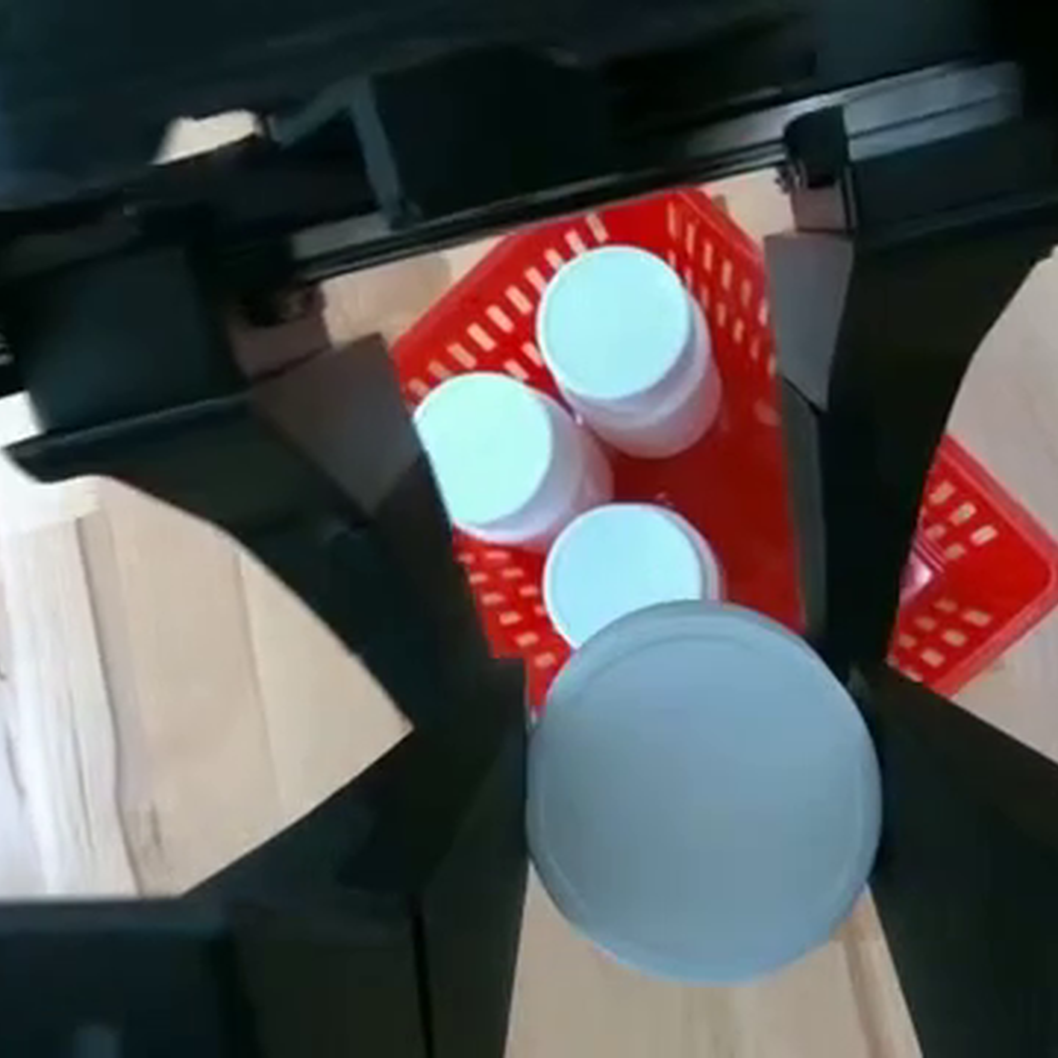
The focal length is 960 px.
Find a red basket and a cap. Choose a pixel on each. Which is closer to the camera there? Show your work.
Red basket: at (988, 553), depth ≈ 22.7 cm
Cap: at (700, 750), depth ≈ 9.2 cm
Depths: 9.2 < 22.7
Answer: cap
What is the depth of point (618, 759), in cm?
9.3
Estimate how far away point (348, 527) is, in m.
0.115
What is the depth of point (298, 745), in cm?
29.7
